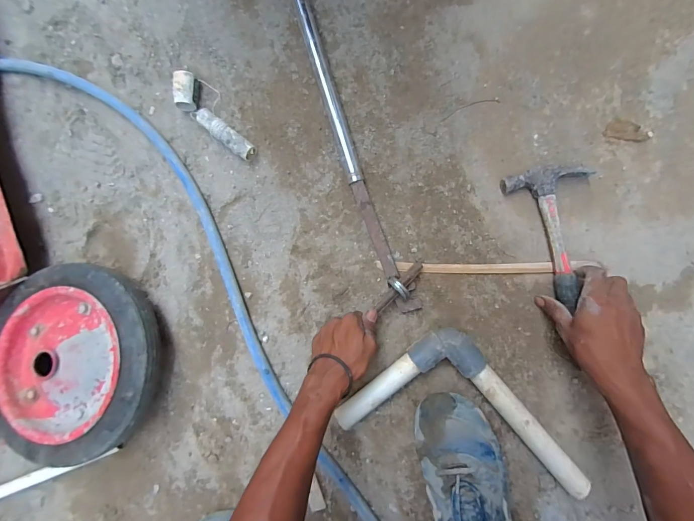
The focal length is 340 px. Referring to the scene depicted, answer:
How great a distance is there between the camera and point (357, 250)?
0.518 meters

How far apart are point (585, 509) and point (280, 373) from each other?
18.31 inches

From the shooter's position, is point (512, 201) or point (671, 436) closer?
point (671, 436)

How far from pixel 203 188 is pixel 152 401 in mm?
353

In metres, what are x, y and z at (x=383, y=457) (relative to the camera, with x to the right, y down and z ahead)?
(0.055, 0.292, 0.502)

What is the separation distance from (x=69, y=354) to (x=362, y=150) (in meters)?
0.532

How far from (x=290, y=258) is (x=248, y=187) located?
0.131 m

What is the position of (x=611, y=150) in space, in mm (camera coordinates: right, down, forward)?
(366, -152, 470)

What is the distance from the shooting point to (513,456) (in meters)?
0.476

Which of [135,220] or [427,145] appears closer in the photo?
[427,145]

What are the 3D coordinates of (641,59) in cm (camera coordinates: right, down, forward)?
(40.7, -27.7, 46.8)

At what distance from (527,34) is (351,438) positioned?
644mm

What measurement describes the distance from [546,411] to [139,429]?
62.8 centimetres

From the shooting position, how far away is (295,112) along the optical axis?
21.08 inches

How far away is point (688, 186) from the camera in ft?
1.488

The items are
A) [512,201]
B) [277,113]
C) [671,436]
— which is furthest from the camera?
[277,113]

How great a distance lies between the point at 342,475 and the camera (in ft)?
1.640

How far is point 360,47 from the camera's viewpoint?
1.708 feet

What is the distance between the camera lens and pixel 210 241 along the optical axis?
0.536 m

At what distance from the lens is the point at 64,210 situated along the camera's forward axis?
58.4 centimetres

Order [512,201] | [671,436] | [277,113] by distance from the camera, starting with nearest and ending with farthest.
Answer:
[671,436]
[512,201]
[277,113]

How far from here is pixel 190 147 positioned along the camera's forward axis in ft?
1.813

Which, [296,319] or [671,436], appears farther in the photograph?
[296,319]
